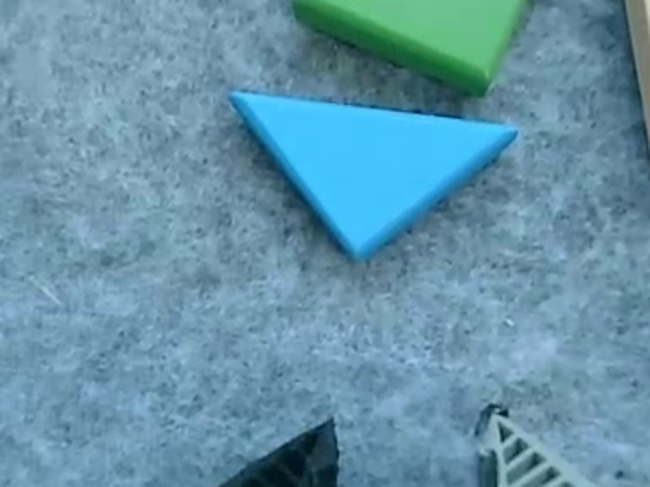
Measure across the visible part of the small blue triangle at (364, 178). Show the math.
Physical size ~ 2.4 cm
Endpoints: (356, 257), (373, 108)
Apparent size = sqrt((373 - 356)**2 + (257 - 108)**2) = 150 px
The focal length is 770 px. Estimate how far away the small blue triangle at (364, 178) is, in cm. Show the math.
Distance from the camera = focal length * physical size / apparent size = 770 * 2.4 / 150 = 12.3 cm
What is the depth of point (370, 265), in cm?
12.9
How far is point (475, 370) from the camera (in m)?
0.13
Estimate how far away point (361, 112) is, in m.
0.12
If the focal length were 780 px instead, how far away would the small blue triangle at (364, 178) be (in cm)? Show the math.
Distance from the camera = focal length * physical size / apparent size = 780 * 2.4 / 150 = 12.5 cm
